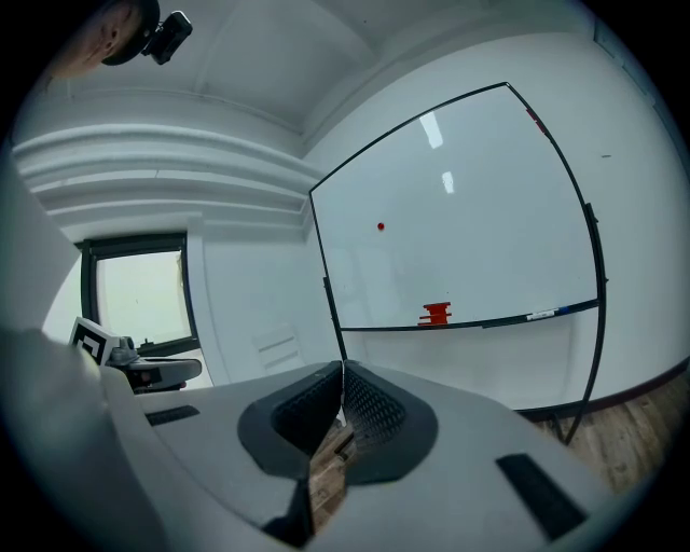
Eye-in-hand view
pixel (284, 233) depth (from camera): 57.4 in.
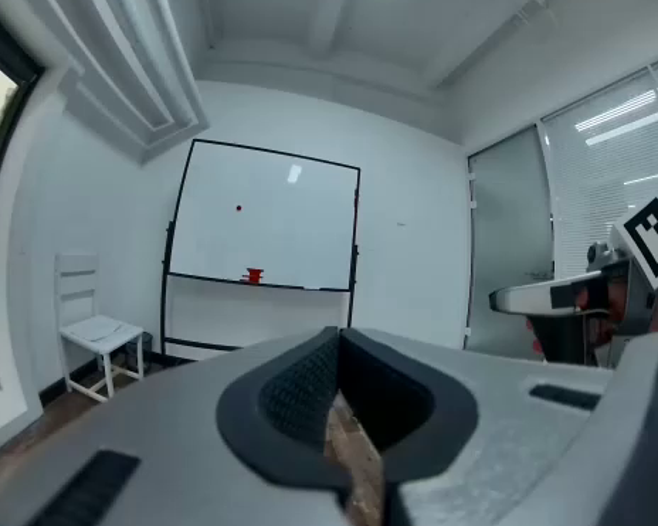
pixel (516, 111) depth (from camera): 54.4 in.
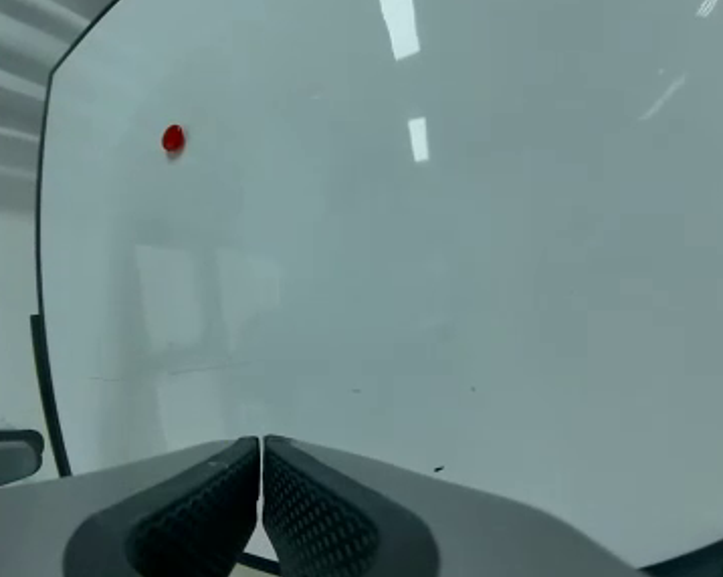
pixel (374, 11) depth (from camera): 8.6 in.
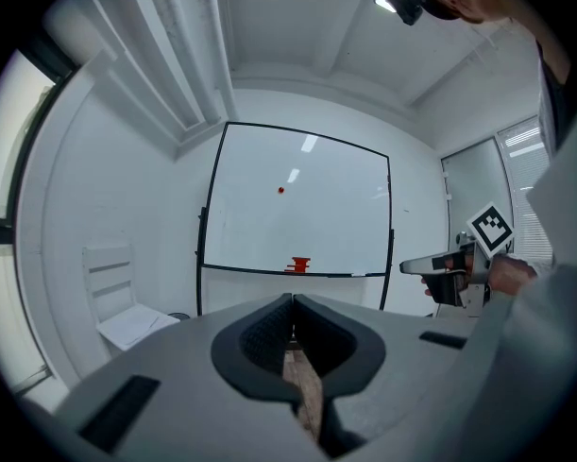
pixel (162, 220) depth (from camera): 39.0 in.
